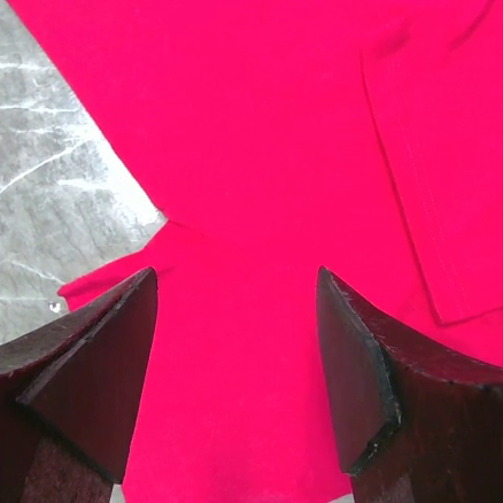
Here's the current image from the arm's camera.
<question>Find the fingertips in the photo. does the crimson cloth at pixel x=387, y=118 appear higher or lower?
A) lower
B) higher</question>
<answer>B)</answer>
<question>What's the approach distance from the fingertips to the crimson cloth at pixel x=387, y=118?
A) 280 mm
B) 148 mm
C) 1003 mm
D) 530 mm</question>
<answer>B)</answer>
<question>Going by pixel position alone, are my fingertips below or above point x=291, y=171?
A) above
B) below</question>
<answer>B)</answer>
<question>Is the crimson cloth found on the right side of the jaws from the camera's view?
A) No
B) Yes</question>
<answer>B)</answer>
